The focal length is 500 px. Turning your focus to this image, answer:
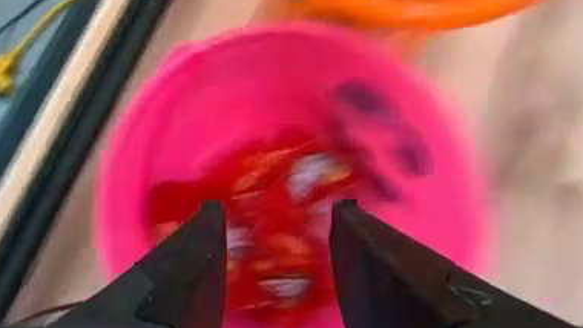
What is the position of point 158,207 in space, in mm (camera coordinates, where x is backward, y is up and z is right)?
(-227, -20, -62)

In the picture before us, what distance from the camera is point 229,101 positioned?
238mm

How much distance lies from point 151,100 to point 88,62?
126 millimetres

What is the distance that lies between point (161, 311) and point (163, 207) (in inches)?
6.83

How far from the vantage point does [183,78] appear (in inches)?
7.79

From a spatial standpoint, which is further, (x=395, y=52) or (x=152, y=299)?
(x=395, y=52)

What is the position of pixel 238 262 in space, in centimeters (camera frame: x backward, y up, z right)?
(-26.2, -5.2, -2.9)

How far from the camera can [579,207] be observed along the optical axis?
316mm

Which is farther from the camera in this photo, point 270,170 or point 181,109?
point 270,170

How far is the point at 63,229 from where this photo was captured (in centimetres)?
28.0

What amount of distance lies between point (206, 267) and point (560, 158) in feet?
0.99

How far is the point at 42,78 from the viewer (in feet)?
2.04

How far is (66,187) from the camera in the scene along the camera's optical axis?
280mm

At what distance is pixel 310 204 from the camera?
28.0cm

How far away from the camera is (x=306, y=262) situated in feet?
0.89

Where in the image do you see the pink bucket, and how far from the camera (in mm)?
(255,86), 234 mm

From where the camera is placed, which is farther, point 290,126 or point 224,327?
point 290,126

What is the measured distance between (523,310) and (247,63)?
0.548 ft
